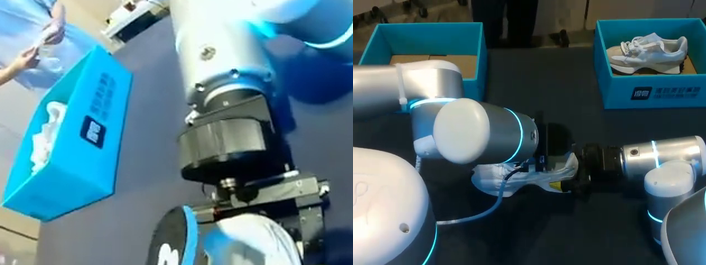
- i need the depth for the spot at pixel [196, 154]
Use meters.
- 0.145 m.
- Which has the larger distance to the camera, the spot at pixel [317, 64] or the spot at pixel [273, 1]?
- The spot at pixel [317, 64].
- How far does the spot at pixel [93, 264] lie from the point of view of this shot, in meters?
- 0.350 m.
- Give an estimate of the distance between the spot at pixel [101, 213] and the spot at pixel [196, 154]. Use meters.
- 0.334 m.
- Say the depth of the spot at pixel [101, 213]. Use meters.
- 0.409 m.
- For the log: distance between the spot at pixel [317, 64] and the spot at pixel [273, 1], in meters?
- 0.188 m.
